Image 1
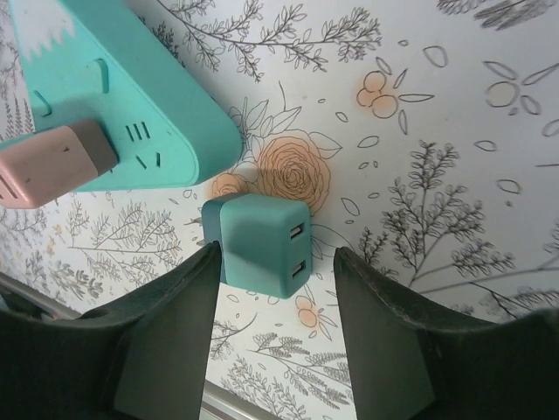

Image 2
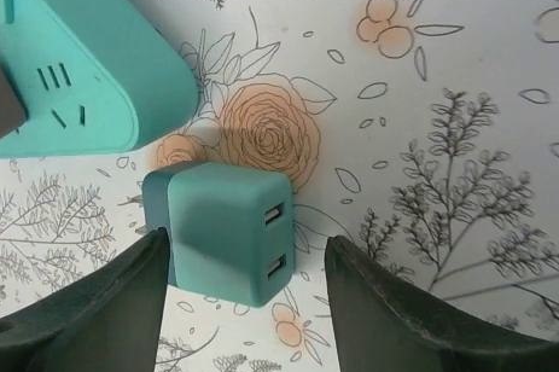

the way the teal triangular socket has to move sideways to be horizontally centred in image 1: right.
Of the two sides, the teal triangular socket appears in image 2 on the left.
